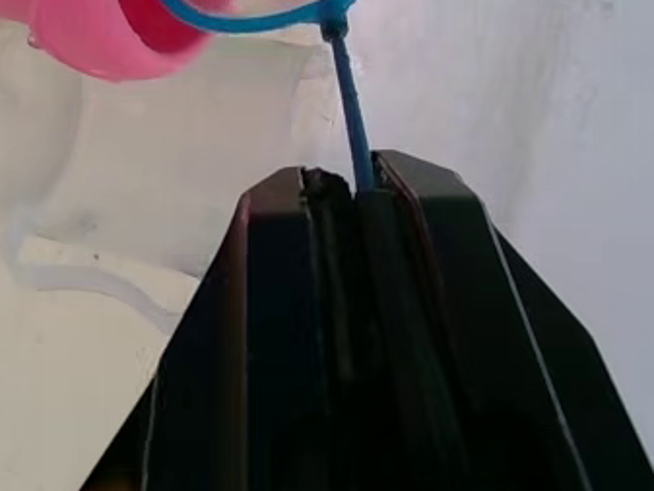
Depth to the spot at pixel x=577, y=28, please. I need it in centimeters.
~62.0 cm
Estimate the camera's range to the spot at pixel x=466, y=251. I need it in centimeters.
~6.8 cm
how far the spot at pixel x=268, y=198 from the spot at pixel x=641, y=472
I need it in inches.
~1.6 in
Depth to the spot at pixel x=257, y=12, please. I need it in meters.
~0.154 m
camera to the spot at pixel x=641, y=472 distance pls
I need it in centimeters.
~6.5 cm
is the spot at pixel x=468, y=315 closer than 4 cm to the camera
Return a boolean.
False
